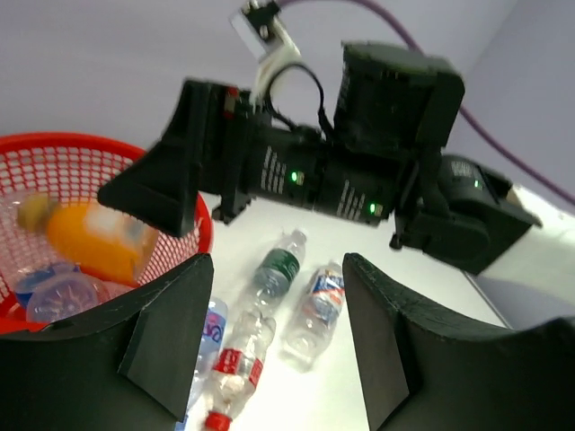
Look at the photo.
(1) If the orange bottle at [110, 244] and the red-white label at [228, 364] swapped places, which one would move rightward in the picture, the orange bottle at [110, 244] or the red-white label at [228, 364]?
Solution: the orange bottle
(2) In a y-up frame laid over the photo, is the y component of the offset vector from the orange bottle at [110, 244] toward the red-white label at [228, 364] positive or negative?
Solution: negative
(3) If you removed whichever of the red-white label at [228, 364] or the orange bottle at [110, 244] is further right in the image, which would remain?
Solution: the orange bottle
